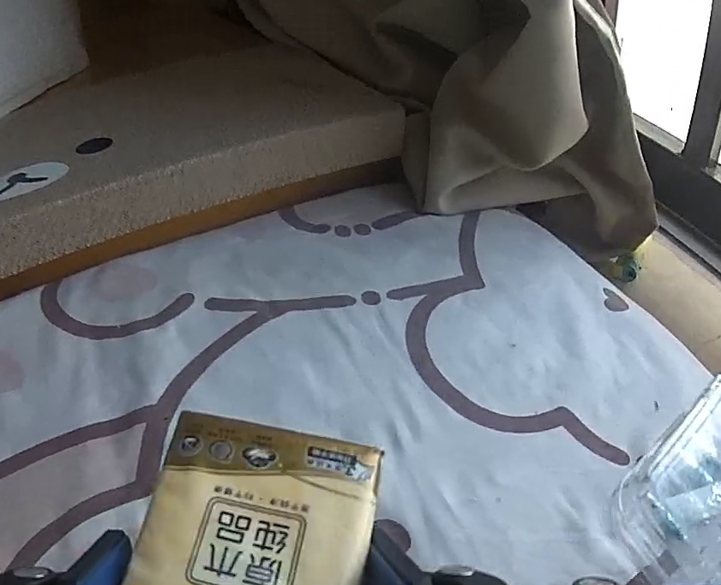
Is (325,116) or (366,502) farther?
(325,116)

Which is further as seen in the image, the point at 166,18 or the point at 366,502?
the point at 166,18

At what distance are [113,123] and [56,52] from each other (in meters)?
0.170

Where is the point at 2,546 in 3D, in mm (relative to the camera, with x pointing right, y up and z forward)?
(-162, -113, 241)

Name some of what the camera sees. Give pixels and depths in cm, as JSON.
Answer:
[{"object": "tan tissue pack", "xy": [247, 564], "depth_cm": 12.1}, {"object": "cartoon-print bed sheet", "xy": [75, 388], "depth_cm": 32.4}]

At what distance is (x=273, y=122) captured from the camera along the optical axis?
451mm

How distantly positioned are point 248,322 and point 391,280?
3.89 inches

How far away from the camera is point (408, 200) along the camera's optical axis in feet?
1.621

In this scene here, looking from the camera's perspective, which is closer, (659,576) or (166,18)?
(659,576)

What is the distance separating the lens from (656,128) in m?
0.532

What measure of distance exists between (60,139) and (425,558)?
39.2 centimetres

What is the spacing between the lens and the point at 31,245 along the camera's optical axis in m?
0.371

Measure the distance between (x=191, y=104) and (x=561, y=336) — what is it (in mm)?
327

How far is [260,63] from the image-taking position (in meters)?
0.560

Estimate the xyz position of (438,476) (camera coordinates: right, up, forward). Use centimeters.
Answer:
(3.8, -8.5, 29.2)

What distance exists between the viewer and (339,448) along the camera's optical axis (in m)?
0.144

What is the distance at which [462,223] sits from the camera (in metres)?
0.477

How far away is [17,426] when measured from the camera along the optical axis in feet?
0.986
